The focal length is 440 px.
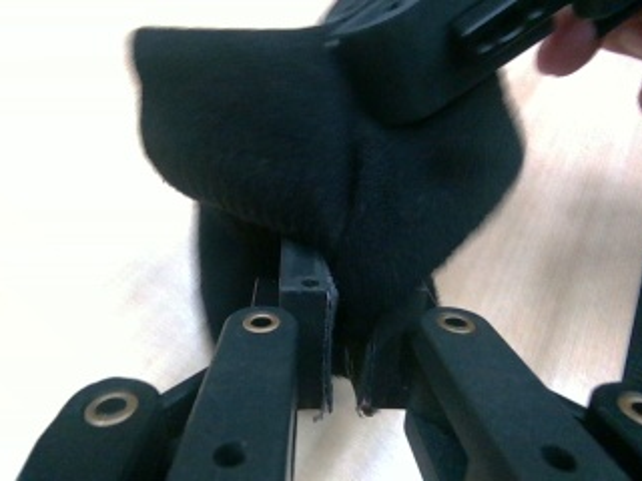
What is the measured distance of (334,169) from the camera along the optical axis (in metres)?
0.094

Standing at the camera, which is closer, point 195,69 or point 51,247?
point 195,69

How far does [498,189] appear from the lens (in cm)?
9.8

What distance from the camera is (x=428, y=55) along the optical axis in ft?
0.285

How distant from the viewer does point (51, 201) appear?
19.4cm

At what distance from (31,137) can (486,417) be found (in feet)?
0.837

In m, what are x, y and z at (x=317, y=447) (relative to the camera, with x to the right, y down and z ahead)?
(-0.001, 0.066, 0.138)

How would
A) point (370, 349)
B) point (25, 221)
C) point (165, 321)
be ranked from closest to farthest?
1. point (370, 349)
2. point (165, 321)
3. point (25, 221)

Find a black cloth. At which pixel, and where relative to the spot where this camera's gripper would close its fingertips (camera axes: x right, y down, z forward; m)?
[319,171], offset (-0.003, -0.022, -0.020)

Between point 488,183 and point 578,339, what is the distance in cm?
11.3

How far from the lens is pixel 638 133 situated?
0.920ft

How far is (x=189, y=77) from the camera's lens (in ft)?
0.308

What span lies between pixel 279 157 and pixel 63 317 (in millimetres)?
118

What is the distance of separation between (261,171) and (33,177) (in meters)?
0.169

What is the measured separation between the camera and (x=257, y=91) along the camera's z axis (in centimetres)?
9.2

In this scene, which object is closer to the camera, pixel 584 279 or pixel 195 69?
pixel 195 69

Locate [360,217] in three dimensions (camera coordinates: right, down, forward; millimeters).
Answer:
(8, -5, 89)

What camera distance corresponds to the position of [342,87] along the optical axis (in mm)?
92
